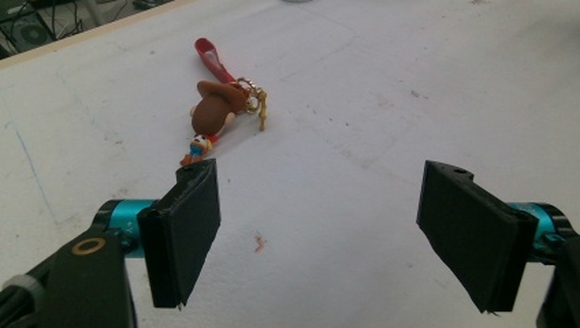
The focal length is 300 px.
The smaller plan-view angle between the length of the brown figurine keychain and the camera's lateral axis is 83°.
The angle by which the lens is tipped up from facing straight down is 40°.
